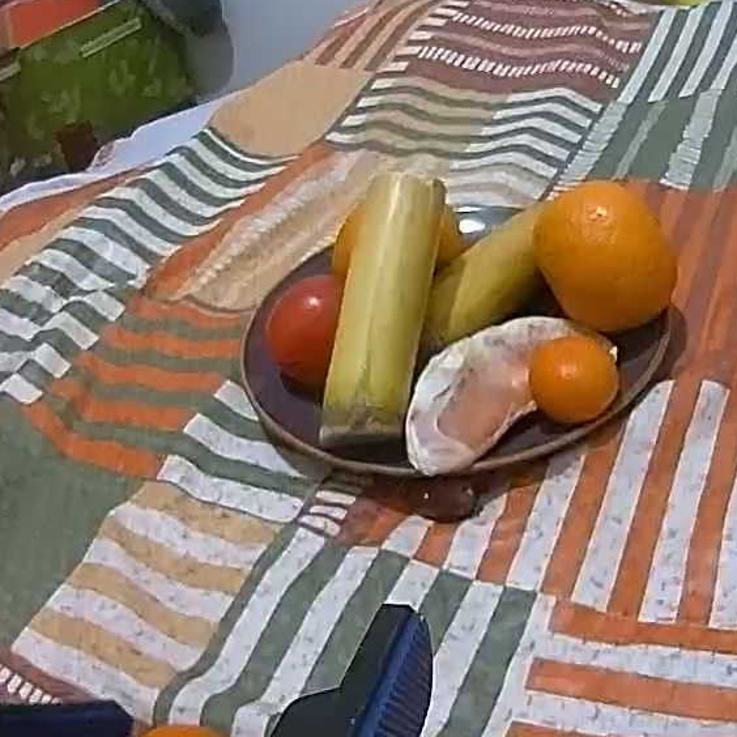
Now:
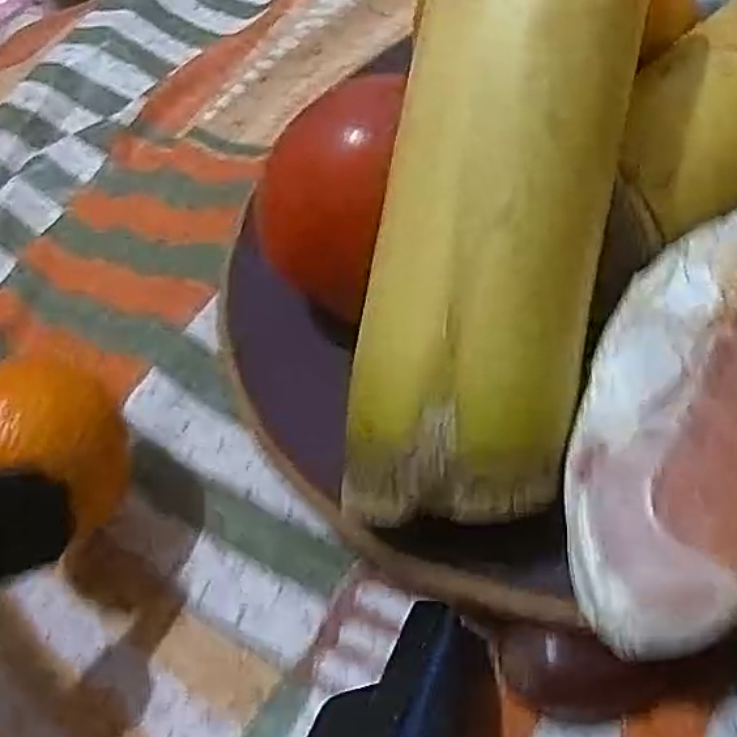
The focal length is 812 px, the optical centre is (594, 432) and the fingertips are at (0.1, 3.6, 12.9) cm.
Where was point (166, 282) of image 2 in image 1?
[193, 376]
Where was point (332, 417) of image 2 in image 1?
[308, 415]
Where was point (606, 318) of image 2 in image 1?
[421, 370]
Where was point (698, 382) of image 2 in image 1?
[454, 390]
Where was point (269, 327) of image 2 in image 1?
[268, 390]
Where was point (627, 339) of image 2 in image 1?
[428, 377]
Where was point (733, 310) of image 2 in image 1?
[468, 367]
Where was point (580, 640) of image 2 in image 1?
[413, 484]
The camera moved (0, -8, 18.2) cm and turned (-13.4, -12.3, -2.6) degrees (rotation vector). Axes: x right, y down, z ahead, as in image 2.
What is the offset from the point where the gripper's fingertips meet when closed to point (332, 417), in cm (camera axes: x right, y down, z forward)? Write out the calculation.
In image 1: (308, 415)
Lens distortion: small
With the camera's turn undone = (308, 415) rotated by (13.4, 12.3, 2.6) degrees = (493, 217)
Disparity in y = 217 - 417 = -200 px
Pixels from centre = 217 - 432 = -215 px
Depth = (focal length * move down - pixels from centre * move ahead) / disparity = (812 * (-8) - (-215) * 18.2) / (-200) = (-6496 - (-3913)) / (-200) = -2583 / (-200) = 12.9 cm
Right of the camera ~ -4.3 cm
Down from the camera ~ -0.3 cm
From the fingertips = (right, down, depth) - fingertips = (-4.3, -0.3, 12.9) - (0.1, 3.6, 12.9) = (-4.4, -3.9, 0.0) cm
Would closing now pinch that exact spot? no
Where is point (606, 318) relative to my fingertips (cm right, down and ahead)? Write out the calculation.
In image 1: (421, 370)
Lens distortion: small
With the camera's turn undone = (421, 370) rotated by (13.4, 12.3, 2.6) degrees = (602, 171)
Disparity in y = 171 - 318 = -147 px
Pixels from centre = 171 - 432 = -261 px
Depth = (focal length * move down - pixels from centre * move ahead) / disparity = (812 * (-8) - (-261) * 18.2) / (-147) = (-6496 - (-4750.2)) / (-147) = -1745.8 / (-147) = 11.9 cm
Right of the camera = (x - centre x) * depth / focal length = (606 - 594) * 11.9 / 812 = 0.2 cm
Down from the camera = (y - centre y) * depth / focal length = (318 - 432) * 11.9 / 812 = -1.7 cm
From the fingertips = (right, down, depth) - fingertips = (0.2, -1.7, 11.9) - (0.1, 3.6, 12.9) = (0.1, -5.3, -1.0) cm
Would closing now pinch that exact spot? no
